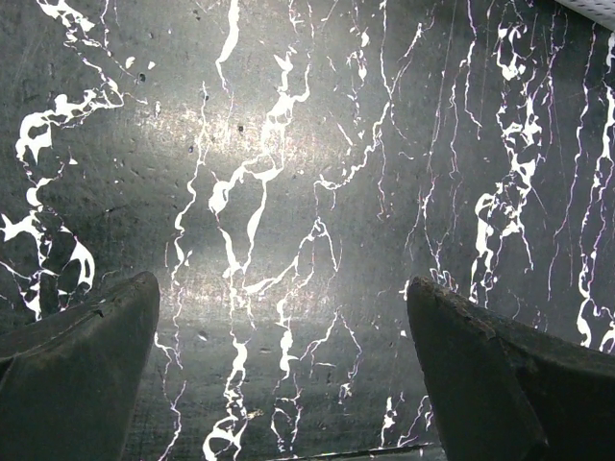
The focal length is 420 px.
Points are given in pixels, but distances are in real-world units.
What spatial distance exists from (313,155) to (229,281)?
10.1 centimetres

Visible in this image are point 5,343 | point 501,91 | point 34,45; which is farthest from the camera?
point 501,91

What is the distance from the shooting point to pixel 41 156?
0.22 metres

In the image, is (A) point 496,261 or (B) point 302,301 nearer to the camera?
(B) point 302,301

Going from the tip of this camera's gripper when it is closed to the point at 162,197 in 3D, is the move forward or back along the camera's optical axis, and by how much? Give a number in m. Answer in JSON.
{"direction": "forward", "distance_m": 0.098}

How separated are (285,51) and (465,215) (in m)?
0.19

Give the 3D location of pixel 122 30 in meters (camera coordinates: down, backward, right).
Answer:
(-0.112, -0.227, -0.104)

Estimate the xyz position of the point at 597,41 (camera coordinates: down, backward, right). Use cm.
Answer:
(-16.5, -37.2, 25.3)

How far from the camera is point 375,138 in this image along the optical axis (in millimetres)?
298

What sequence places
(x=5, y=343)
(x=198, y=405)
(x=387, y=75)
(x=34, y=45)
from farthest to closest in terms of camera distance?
(x=387, y=75) → (x=198, y=405) → (x=34, y=45) → (x=5, y=343)

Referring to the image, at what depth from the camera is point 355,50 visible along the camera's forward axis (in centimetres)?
28.4

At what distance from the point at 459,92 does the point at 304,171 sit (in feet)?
0.47

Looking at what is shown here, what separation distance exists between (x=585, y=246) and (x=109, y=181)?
413 mm

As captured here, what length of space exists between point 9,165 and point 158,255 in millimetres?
92

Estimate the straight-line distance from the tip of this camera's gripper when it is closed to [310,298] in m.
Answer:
0.15

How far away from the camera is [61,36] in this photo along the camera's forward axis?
0.710 feet

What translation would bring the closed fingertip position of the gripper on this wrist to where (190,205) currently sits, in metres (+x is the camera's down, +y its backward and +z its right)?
(-0.035, -0.104, -0.063)

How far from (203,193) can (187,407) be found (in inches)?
5.54

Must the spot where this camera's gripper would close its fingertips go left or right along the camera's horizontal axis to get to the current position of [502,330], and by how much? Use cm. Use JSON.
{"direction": "right", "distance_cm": 5.3}

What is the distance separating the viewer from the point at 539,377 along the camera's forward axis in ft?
0.24

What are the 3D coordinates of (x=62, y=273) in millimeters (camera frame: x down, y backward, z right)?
(24, -230, -140)

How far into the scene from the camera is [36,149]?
0.22 metres

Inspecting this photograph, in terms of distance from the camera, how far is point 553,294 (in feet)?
1.28

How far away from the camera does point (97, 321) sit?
99mm

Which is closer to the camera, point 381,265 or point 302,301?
point 302,301

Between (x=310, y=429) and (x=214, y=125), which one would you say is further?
(x=310, y=429)

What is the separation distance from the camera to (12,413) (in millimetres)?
68
